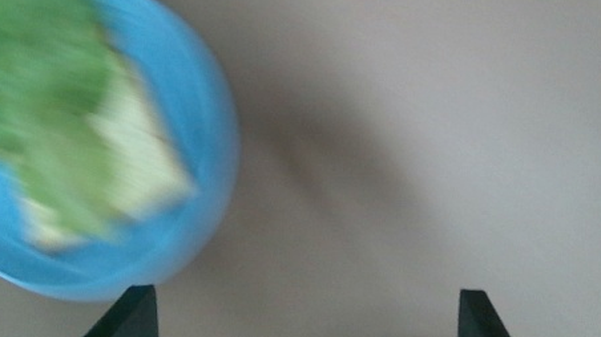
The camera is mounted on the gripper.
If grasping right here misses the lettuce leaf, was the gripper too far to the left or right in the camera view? right
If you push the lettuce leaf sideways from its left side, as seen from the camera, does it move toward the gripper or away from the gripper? toward the gripper
